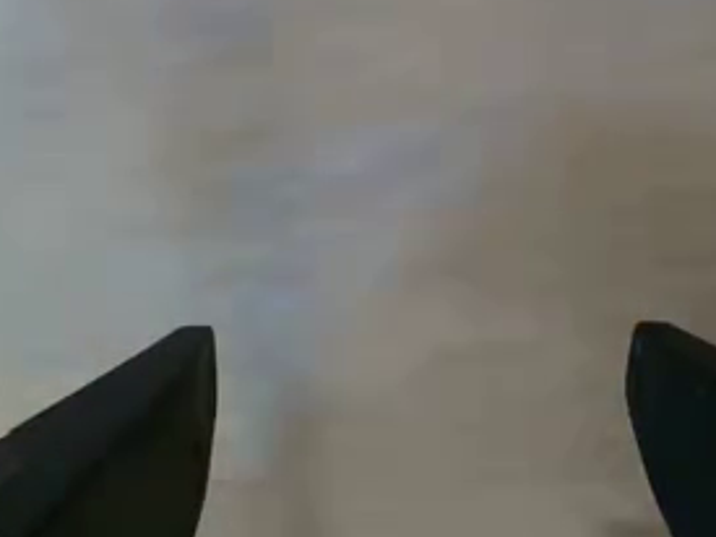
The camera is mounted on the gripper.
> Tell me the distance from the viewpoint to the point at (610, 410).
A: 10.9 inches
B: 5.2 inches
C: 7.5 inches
B
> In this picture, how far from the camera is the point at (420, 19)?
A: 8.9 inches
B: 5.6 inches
B
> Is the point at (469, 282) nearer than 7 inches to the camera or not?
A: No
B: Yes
B
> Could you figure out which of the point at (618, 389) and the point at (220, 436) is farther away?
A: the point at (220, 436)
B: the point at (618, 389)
A
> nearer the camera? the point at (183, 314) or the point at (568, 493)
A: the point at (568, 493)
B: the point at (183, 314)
A
